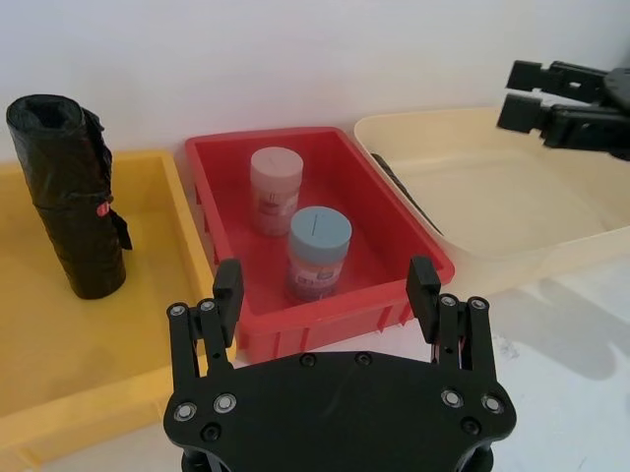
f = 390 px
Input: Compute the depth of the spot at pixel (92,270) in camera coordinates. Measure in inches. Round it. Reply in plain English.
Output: Along the camera's viewing axis, the spot at pixel (92,270) is 12 in out.
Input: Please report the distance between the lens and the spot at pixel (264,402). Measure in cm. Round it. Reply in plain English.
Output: The spot at pixel (264,402) appears at a camera distance of 10 cm.
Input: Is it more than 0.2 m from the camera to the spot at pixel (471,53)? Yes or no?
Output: Yes.
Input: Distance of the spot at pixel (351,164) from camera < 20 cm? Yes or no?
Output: No.
